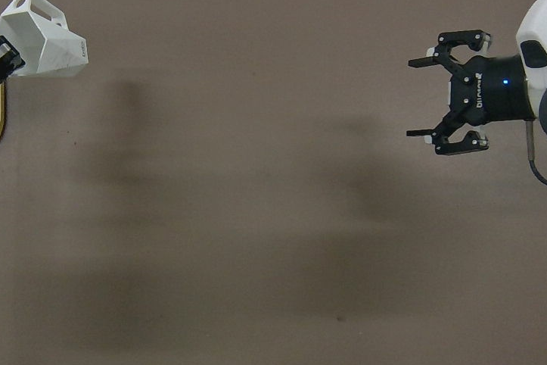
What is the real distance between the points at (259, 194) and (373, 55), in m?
0.306
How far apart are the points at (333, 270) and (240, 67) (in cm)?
37.5
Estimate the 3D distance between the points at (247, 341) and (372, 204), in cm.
30.3
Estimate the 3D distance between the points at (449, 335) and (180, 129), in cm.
55.7
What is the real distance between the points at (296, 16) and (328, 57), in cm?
9.0
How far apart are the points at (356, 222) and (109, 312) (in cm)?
43.0
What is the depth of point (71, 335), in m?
0.837
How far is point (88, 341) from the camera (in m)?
0.836
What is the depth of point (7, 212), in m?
0.841
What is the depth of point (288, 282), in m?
0.842
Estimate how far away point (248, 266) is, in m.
0.845
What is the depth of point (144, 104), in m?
0.869
